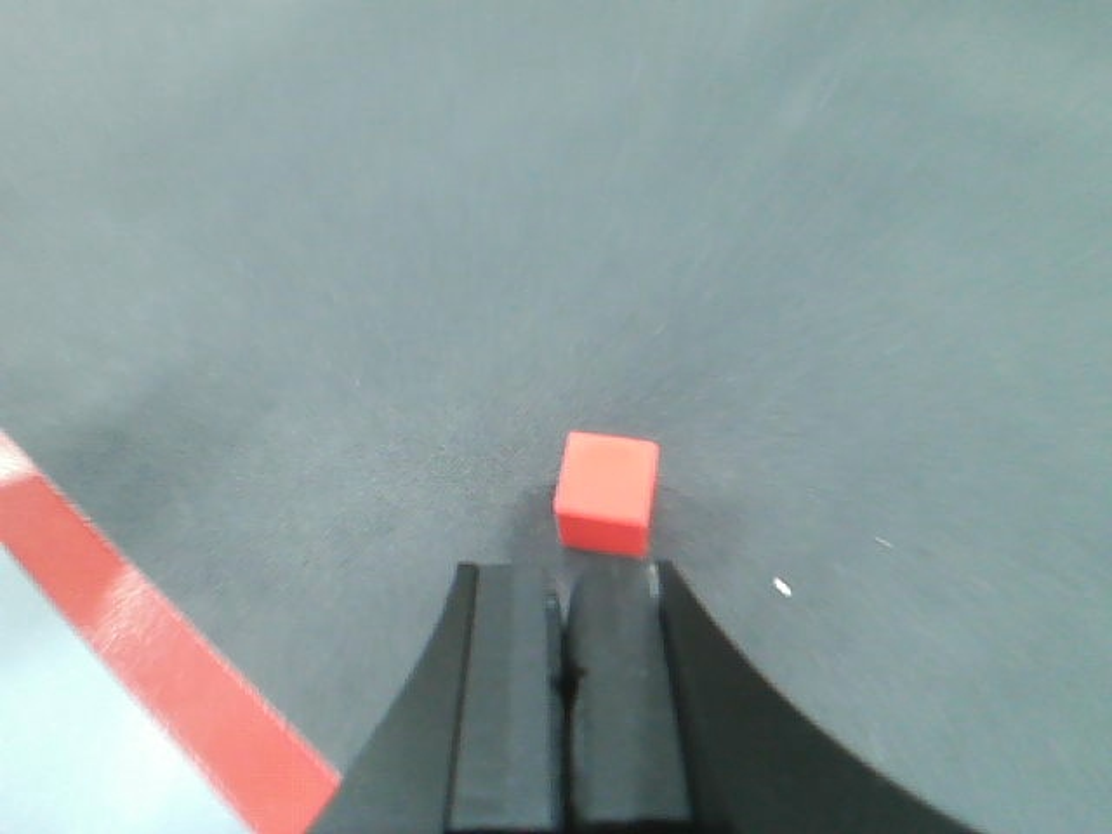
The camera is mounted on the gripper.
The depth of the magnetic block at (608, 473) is 0.325 meters.
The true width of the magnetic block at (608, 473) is 0.036 meters.
